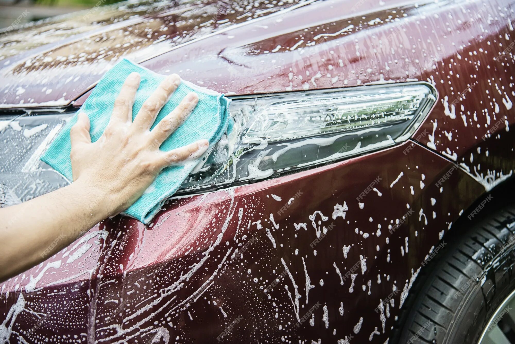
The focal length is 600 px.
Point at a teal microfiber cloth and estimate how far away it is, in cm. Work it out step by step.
Position in the image: (186, 134)
Opposite edges: (50, 145), (227, 122)
Size in the image = √((227 - 50)² + (145 - 122)²) = 178 px
Physical size ≈ 22.5 cm
Depth = focal length · physical size / size in the image = 600 · 22.5 / 178 = 75.8 cm
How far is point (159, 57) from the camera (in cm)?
81.7
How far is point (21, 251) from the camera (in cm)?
69.4
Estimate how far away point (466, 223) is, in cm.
91.2
